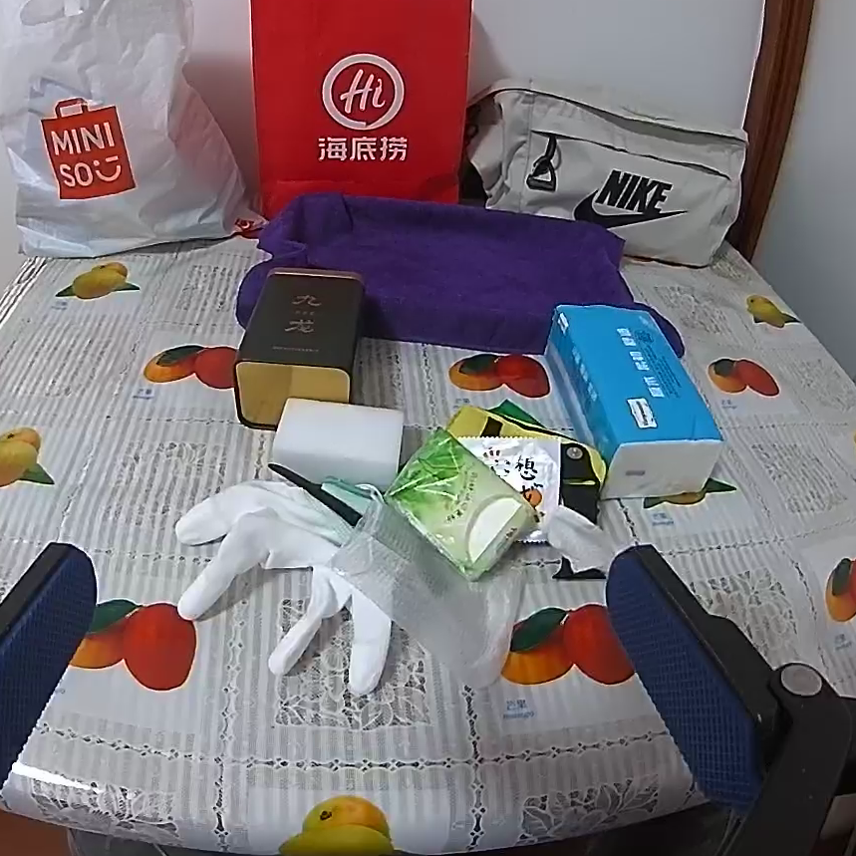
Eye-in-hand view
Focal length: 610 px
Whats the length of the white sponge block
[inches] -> At its longest, the white sponge block measures roughly 3.1 inches.
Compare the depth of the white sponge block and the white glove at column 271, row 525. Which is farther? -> Between the white sponge block and the white glove at column 271, row 525, the greater distance from the camera belongs to the white sponge block.
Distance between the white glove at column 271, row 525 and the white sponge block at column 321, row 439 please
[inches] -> From the white glove at column 271, row 525 to the white sponge block at column 321, row 439 it is 3.0 inches.
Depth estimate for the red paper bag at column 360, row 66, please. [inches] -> The image puts the red paper bag at column 360, row 66 at a depth of 22.7 inches.
